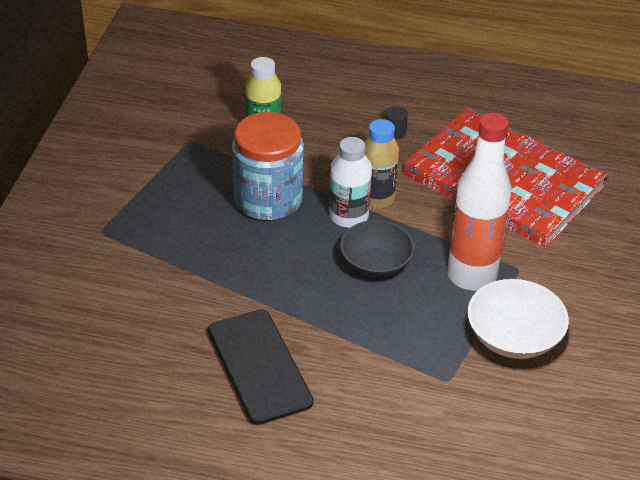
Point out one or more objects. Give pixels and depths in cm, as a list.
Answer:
- phone [260,367]: 147.1 cm
- bottle [350,184]: 159.6 cm

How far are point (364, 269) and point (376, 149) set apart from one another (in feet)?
0.52

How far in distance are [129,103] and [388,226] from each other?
0.43 meters

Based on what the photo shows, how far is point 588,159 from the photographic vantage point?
68.79 inches

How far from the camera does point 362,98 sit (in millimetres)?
1829

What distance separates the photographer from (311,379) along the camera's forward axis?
4.826 feet

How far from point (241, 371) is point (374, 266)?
226 millimetres

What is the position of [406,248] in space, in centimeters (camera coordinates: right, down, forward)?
(10.3, 1.0, 159.4)

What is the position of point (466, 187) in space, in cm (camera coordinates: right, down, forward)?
(16.2, -5.8, 148.1)

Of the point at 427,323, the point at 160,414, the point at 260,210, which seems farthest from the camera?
the point at 260,210

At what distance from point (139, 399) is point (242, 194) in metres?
0.31

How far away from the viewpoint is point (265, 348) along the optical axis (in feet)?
4.89

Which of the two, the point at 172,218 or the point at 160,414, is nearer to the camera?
the point at 160,414

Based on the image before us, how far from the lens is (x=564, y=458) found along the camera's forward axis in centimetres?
140.1

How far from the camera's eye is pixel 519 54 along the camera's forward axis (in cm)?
296.7

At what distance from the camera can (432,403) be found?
1.45 m

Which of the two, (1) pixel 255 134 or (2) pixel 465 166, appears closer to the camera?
(1) pixel 255 134

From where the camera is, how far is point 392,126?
1610mm
